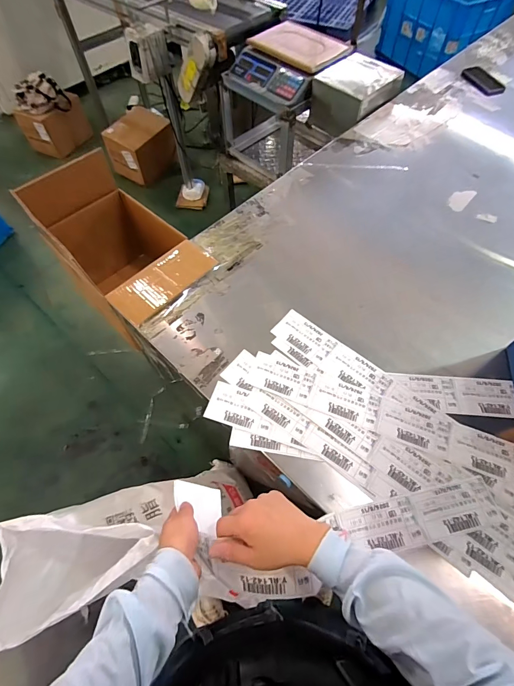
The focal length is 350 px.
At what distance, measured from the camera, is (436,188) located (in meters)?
0.99

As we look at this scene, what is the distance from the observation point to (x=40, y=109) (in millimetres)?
2119

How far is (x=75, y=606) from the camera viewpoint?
0.59 metres

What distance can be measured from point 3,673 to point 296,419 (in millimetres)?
1323

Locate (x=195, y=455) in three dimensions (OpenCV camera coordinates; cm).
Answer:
(-25.0, 46.1, 141.0)

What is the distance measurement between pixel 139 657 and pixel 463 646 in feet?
0.96

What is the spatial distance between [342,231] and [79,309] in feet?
4.51

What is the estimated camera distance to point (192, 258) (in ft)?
2.77

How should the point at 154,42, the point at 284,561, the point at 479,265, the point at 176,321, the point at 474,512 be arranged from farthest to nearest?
the point at 154,42 → the point at 479,265 → the point at 176,321 → the point at 474,512 → the point at 284,561

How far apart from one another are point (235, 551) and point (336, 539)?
0.390 ft

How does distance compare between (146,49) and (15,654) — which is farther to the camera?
(146,49)

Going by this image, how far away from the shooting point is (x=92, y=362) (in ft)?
5.25

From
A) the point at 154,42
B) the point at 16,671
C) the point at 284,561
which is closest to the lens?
the point at 284,561

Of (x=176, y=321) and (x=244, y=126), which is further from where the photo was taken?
(x=244, y=126)

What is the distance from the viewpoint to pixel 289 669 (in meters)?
0.34

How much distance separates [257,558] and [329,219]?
2.811 feet

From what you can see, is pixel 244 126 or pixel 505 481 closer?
pixel 505 481

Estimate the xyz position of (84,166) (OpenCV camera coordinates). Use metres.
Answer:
(-0.448, -0.457, 0.895)

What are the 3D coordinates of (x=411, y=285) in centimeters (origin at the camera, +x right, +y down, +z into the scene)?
(41.6, -15.6, 92.9)

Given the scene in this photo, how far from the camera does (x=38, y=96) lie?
2.06 meters

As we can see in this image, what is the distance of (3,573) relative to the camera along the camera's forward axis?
2.296 feet

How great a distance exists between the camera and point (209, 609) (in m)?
1.10

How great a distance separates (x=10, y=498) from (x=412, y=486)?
1.56 meters
